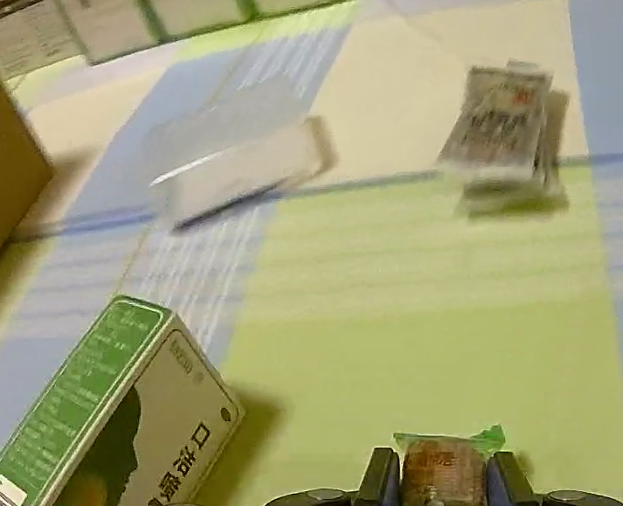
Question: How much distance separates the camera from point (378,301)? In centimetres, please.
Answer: 25.1 cm

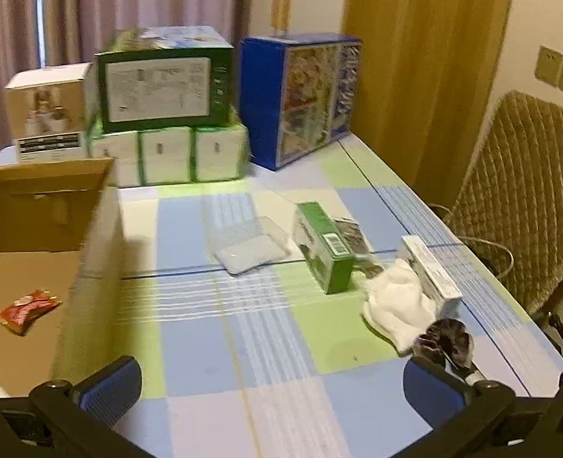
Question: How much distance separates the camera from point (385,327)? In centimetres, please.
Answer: 40.8 cm

